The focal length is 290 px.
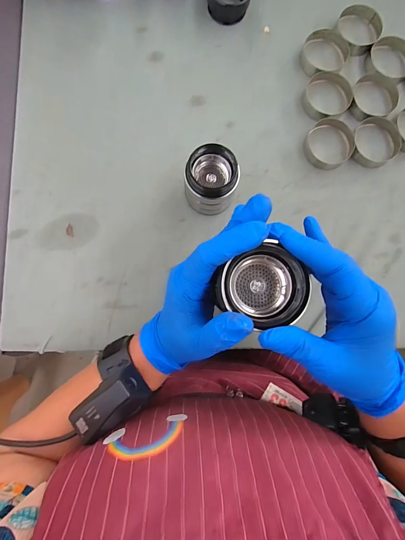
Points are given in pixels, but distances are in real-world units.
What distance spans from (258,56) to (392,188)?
0.272 metres

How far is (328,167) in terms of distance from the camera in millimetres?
405

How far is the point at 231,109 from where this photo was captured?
1.338 feet

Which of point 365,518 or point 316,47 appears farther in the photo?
point 316,47

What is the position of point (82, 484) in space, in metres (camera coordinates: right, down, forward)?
(-0.079, 0.141, 0.190)

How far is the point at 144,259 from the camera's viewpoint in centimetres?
38.1

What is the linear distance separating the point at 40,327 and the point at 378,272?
0.448 metres

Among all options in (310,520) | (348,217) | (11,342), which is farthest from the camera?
(348,217)

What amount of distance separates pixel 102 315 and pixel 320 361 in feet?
0.880

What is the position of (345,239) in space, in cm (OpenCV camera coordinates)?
(19.5, -4.1, 39.3)

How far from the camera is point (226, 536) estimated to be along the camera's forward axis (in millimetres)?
161

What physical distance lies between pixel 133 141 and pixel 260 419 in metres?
0.361

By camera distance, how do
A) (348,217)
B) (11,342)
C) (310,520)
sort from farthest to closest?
1. (348,217)
2. (11,342)
3. (310,520)

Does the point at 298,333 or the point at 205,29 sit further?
the point at 205,29

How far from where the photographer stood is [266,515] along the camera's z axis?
0.562 ft

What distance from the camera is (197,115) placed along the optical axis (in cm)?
40.4

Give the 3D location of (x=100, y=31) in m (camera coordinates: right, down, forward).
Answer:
(-0.143, -0.335, 0.406)

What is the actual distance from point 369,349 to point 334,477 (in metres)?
0.092

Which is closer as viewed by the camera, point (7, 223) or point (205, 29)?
point (7, 223)

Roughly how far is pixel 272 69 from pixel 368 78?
142 mm

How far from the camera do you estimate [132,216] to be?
1.254 feet

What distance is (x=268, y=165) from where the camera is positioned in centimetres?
40.1

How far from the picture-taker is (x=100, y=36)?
40.6 centimetres
